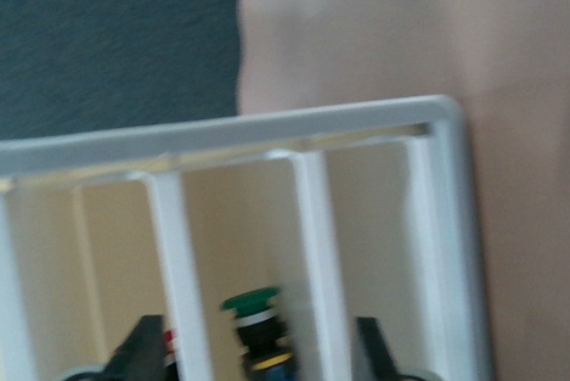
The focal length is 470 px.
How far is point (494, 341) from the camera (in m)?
0.250
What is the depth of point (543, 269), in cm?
21.3
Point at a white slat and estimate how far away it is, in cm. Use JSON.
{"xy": [314, 280], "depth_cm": 23.0}
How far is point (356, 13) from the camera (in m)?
0.338
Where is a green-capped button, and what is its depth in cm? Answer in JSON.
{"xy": [265, 353], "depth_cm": 28.5}
